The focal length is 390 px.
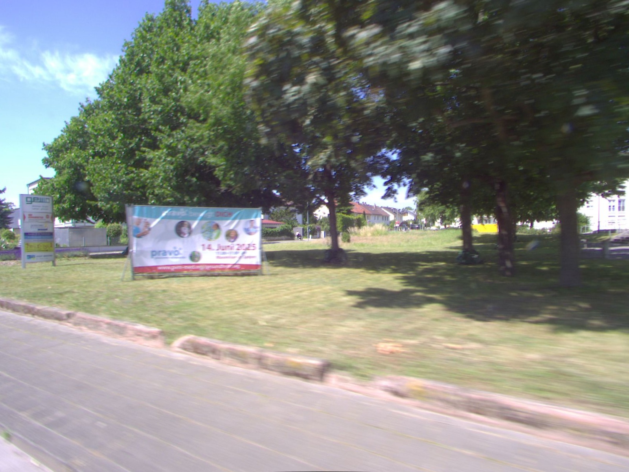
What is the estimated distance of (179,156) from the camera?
15281 mm

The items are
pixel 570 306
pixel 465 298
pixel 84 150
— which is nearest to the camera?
pixel 570 306

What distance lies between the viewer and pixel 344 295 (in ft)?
25.8

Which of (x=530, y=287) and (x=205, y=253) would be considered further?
(x=205, y=253)

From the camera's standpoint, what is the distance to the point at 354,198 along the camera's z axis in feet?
57.8

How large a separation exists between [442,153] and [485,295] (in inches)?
174

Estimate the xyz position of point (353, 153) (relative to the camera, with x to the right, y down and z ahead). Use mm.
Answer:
(741, -1501, 7369)

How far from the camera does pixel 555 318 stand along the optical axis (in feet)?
18.1

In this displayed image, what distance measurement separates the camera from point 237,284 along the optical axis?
949cm

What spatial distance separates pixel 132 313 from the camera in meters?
6.14

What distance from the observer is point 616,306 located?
6216 mm

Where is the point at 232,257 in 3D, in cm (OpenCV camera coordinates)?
(-237, 61, 1126)

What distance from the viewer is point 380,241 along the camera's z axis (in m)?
34.4

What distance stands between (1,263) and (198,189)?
1116cm

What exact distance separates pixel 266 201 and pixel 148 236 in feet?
28.6

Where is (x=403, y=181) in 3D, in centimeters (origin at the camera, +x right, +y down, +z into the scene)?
(366, -215, 1588)

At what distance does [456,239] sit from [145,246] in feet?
108

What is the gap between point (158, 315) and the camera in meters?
6.01

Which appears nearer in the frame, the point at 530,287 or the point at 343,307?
the point at 343,307

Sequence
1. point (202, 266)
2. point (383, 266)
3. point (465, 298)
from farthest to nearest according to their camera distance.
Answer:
point (383, 266)
point (202, 266)
point (465, 298)

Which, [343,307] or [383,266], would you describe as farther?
[383,266]

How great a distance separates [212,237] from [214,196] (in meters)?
6.65

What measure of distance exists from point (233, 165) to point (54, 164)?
15.8 meters
